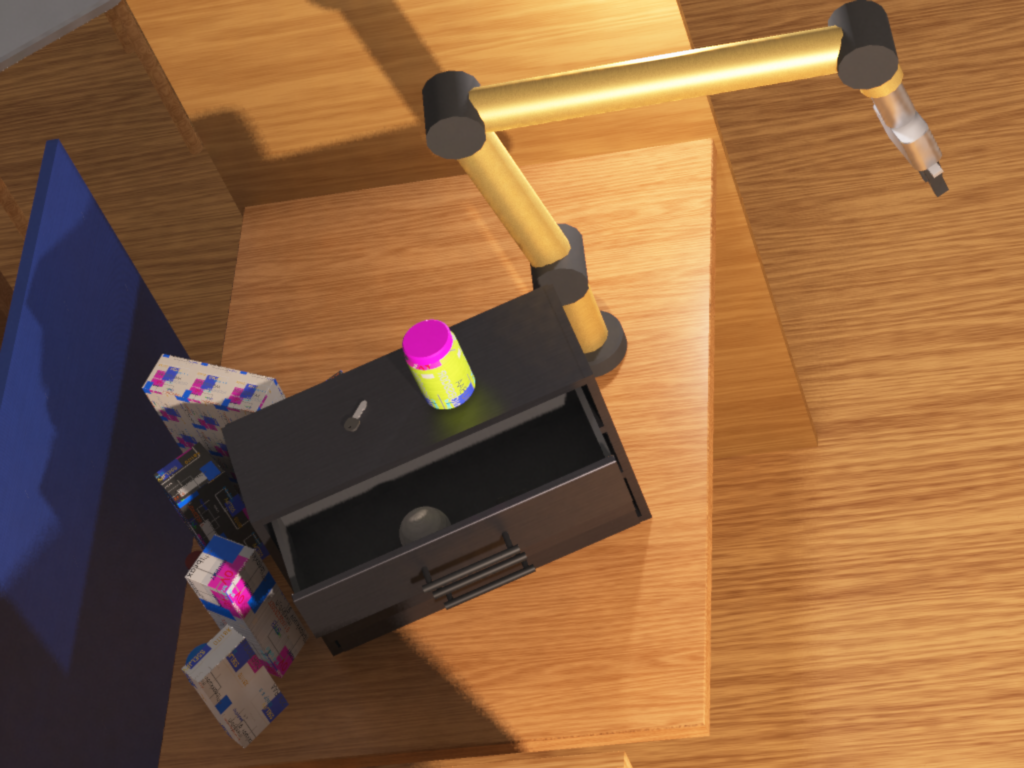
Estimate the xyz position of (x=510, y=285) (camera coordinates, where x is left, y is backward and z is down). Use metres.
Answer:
(0.002, -3.906, -0.144)

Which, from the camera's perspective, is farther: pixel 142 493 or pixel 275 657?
pixel 142 493

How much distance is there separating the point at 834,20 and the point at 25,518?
53.19 inches

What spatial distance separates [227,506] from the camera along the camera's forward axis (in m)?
3.620

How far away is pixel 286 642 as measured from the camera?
3576 millimetres

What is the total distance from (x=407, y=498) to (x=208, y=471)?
1.028 ft

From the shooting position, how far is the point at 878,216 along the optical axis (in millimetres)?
4846

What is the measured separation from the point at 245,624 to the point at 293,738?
0.556ft

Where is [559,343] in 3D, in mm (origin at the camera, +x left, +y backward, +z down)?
(-60, -3386, -51)

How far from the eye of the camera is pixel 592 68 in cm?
338.1

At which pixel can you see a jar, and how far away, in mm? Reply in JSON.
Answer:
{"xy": [438, 364], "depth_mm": 3300}

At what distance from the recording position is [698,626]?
345.7 centimetres

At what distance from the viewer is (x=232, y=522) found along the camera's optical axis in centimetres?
364.3

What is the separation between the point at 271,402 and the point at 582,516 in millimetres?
469

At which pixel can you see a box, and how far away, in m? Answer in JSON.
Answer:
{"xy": [248, 602], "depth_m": 3.476}

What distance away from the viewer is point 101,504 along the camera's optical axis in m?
4.073

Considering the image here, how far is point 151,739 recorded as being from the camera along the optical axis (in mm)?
4148

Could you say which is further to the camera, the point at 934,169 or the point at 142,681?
the point at 142,681

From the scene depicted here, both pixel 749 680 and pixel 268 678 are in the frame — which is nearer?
pixel 268 678
